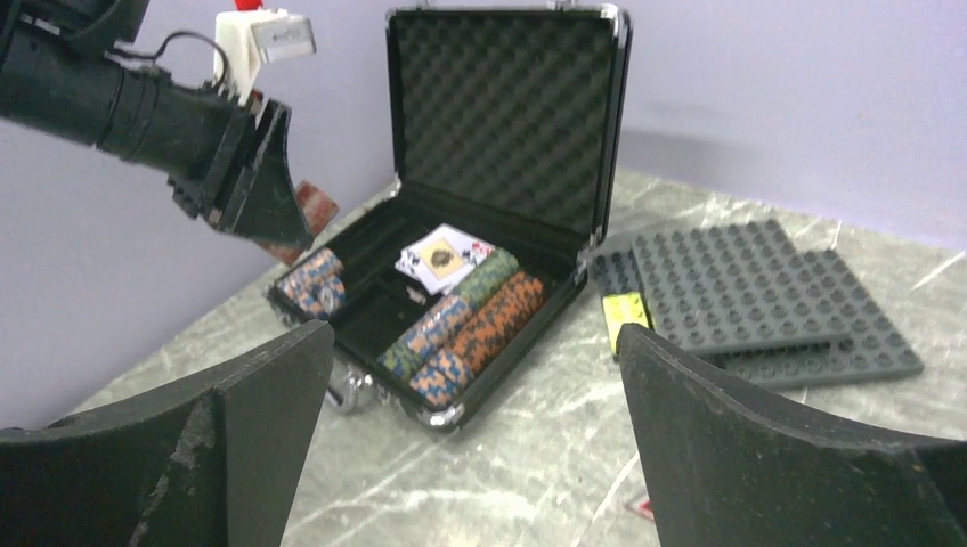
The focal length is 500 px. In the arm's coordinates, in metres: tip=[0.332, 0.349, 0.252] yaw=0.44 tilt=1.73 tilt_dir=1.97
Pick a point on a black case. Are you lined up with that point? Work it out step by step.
Black case: at (509, 74)
Spot straight below the gripper: below the picture
Error right in the picture ≈ 0.008 m
Error up in the picture ≈ 0.388 m
Picture right, in the arm's axes = (cos(yaw), sin(yaw)) = (cos(0.44), sin(0.44)) = (0.905, 0.426)
Picture up, in the arm's axes = (-sin(yaw), cos(yaw)) = (-0.426, 0.905)
Move = error right × picture right + error up × picture up = 0.008 × (0.905, 0.426) + 0.388 × (-0.426, 0.905) = (-0.158, 0.355) m
Goal = tip + move = (0.332, 0.349) + (-0.158, 0.355) = (0.174, 0.704) m
Length of the move = √((-0.158)² + 0.355²) = 0.389 m
Lined up (within 0.02 m)? 0.389 ≥ 0.02, so no
